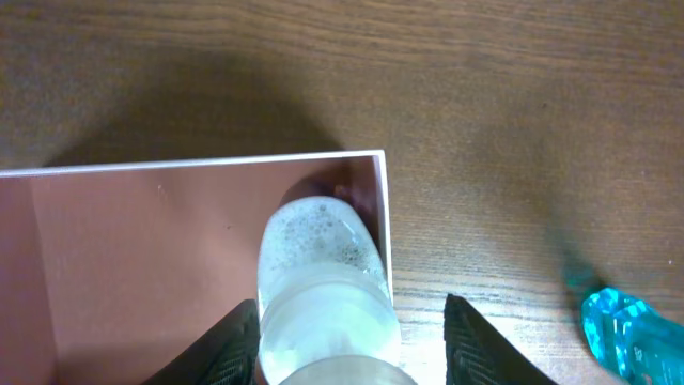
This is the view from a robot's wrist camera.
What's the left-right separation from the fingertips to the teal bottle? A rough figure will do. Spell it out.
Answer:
Right by one hundred seventy-eight millimetres.
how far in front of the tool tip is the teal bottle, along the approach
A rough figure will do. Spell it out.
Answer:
Eighty millimetres.
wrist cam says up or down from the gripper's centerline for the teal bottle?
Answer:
Down.
